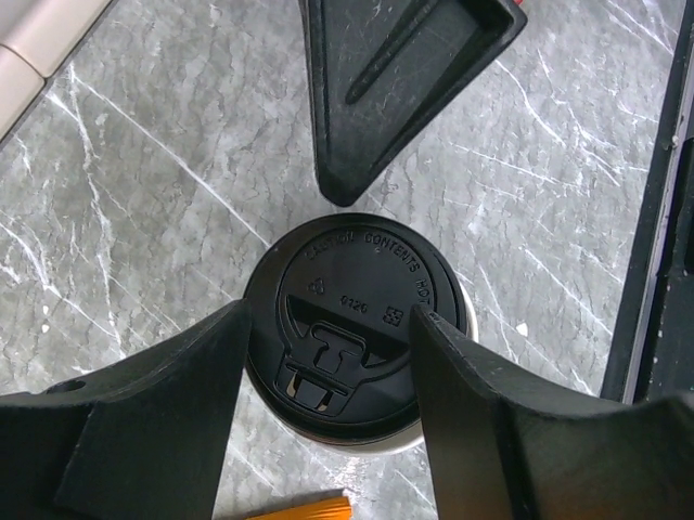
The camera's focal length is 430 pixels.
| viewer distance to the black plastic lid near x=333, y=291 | 159 mm |
